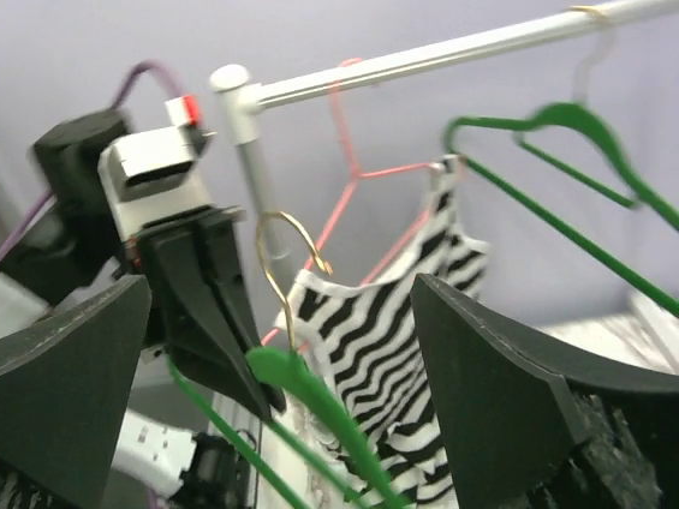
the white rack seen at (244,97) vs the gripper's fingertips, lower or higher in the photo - higher
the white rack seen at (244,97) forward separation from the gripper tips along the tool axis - 25.5 centimetres
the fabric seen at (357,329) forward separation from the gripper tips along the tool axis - 14.7 centimetres
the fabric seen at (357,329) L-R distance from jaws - 6.9 centimetres to the right
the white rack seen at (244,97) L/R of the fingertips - left
